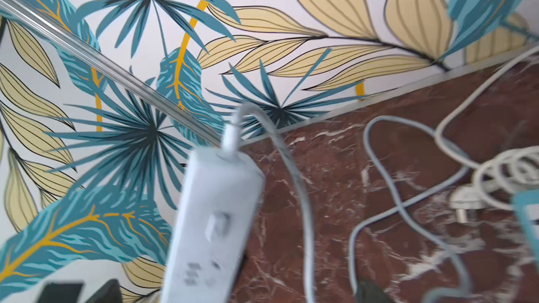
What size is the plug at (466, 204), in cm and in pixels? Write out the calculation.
True size ≈ 4.7 cm
Edges: (456, 188), (475, 218)
Apparent size = √((475 - 456)² + (218 - 188)²) = 36 px
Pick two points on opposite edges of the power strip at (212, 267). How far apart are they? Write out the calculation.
True size ≈ 4.7 cm
Edges: (168, 258), (237, 272)
Apparent size = √((237 - 168)² + (272 - 258)²) = 70 px
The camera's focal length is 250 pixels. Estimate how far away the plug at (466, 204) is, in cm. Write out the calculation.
Depth = focal length × true size / apparent size = 250 × 4.7 / 36 = 32.6 cm
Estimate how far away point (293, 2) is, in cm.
45.0
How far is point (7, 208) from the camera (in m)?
0.553
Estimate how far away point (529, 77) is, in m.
0.359
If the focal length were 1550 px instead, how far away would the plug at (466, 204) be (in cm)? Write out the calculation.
Depth = focal length × true size / apparent size = 1550 × 4.7 / 36 = 202.4 cm
